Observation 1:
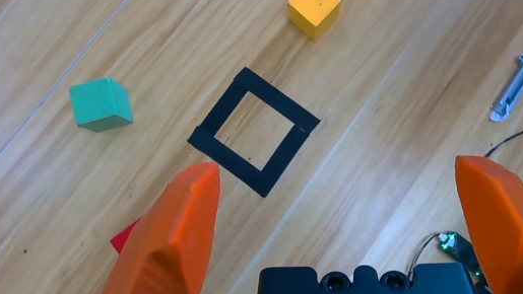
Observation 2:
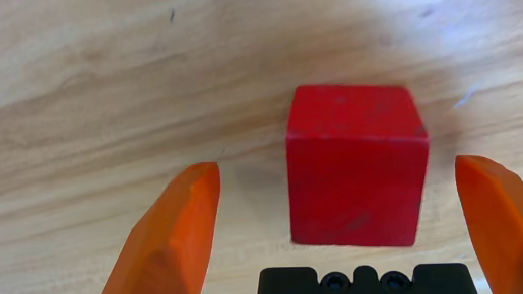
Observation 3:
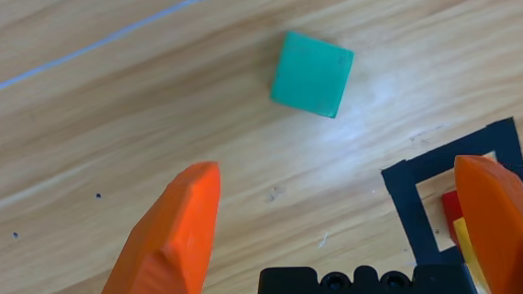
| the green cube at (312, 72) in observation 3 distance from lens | 225 mm |
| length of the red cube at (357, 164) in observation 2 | 54 mm |
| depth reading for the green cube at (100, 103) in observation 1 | 387 mm |
